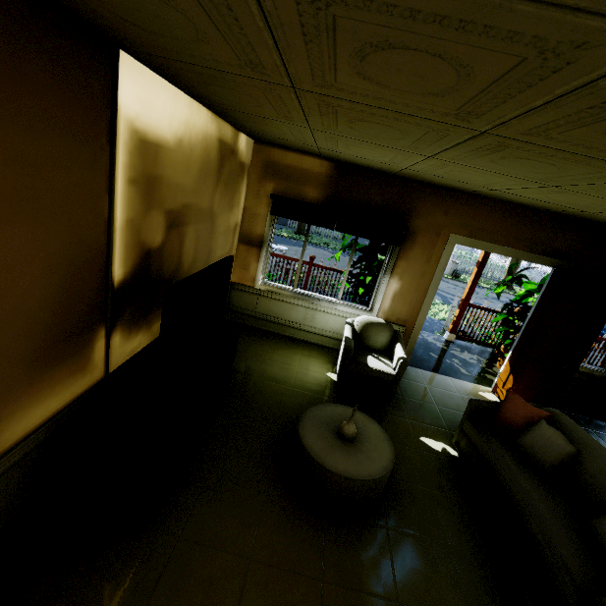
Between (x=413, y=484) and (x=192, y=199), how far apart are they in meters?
3.44

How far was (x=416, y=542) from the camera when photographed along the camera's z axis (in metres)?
2.48

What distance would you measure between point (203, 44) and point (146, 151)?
103cm

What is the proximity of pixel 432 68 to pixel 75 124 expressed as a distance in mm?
1644

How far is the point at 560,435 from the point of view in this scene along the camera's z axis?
2903 mm

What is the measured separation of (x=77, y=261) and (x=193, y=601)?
81.6 inches

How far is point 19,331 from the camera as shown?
1.53 metres

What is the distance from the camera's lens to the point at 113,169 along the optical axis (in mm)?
1867

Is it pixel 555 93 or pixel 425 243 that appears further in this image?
pixel 425 243

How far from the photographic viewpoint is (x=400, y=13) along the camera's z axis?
2.68ft

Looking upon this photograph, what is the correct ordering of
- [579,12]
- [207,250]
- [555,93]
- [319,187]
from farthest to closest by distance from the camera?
[319,187]
[207,250]
[555,93]
[579,12]

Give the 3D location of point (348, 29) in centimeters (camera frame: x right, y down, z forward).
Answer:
(14, -83, 96)

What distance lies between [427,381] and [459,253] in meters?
34.2

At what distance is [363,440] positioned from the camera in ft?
9.42

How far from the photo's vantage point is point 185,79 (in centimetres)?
199

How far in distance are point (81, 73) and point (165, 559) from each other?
277 cm

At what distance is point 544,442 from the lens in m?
2.91

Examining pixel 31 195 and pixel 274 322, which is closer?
pixel 31 195

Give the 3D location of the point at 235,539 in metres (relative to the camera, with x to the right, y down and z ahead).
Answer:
(-0.47, 1.64, 2.18)

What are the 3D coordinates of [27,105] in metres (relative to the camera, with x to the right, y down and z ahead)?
(-1.16, -0.83, 1.29)

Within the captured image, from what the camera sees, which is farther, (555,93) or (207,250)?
(207,250)

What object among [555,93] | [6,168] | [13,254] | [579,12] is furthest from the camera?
[13,254]

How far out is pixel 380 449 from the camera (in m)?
2.82
